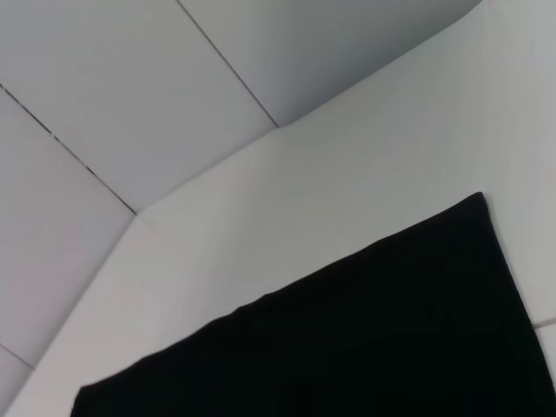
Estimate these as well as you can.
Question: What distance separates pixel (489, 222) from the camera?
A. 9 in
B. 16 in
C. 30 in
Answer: B

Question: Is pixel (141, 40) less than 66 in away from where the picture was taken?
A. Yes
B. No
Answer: A

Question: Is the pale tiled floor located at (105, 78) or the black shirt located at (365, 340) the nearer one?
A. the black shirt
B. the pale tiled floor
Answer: A

